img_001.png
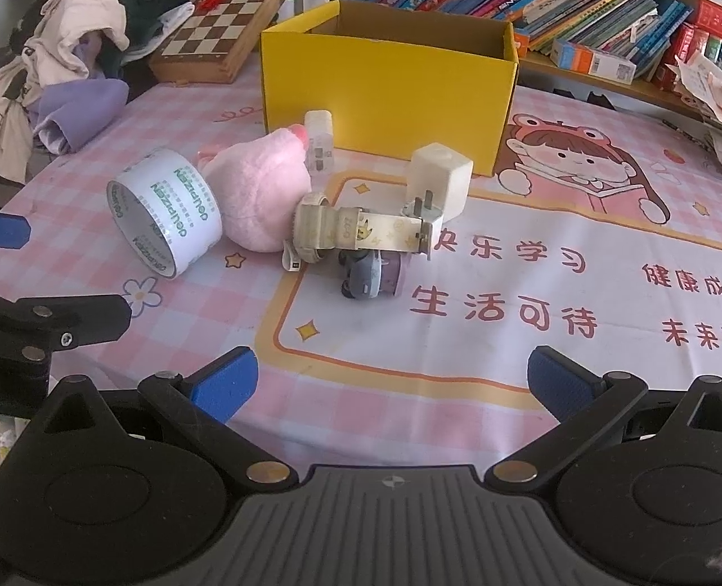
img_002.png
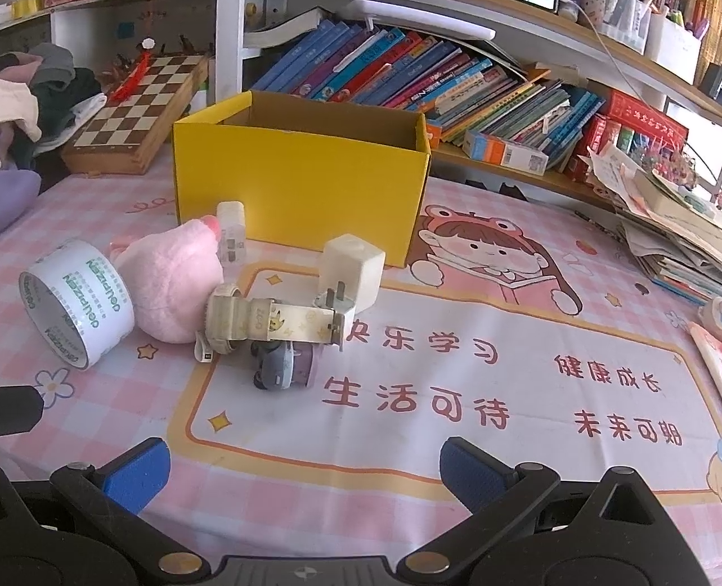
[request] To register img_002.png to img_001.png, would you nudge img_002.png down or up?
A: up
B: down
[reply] A: up
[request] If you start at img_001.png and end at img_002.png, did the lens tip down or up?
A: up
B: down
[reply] A: up
